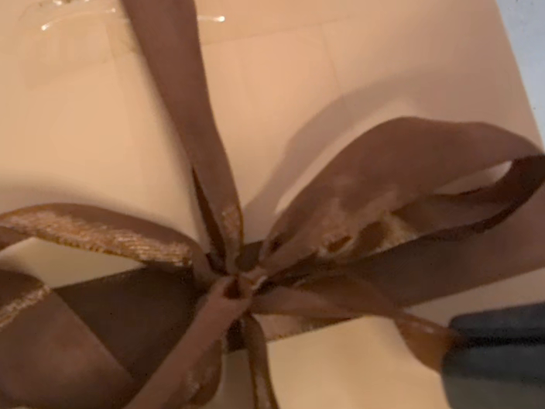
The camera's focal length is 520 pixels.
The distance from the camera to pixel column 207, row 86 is 12.1 centimeters.
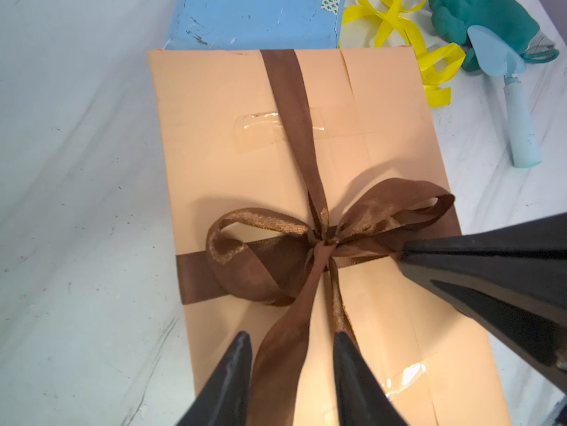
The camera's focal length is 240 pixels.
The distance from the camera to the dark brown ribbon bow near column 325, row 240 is 11.7 centimeters.
